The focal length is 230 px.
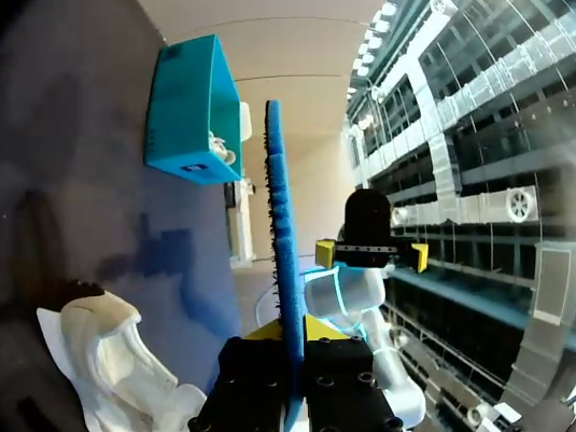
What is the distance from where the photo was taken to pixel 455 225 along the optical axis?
4.47m

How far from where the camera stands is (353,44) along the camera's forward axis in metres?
1.62

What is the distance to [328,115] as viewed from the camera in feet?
8.30

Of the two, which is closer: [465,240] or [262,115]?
[262,115]

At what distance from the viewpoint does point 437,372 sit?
4.20 m

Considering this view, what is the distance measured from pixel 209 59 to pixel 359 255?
0.46m

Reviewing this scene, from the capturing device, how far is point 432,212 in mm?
4701

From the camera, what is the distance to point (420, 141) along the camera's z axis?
4.66m

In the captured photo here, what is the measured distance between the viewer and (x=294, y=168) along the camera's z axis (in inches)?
100.94

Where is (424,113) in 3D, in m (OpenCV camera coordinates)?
(3.165, -2.462, 4.264)

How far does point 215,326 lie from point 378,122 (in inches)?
286.26

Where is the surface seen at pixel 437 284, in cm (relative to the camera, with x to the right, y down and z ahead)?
(372.9, 168.2, 460.7)

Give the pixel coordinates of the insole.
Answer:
(280, 234)

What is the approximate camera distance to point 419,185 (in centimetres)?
537.1

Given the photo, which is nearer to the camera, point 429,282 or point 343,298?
point 343,298

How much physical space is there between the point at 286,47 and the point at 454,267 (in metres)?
5.83

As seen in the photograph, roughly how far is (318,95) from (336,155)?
0.77 m

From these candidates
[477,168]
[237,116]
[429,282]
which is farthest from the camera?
[429,282]

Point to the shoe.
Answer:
[117,368]
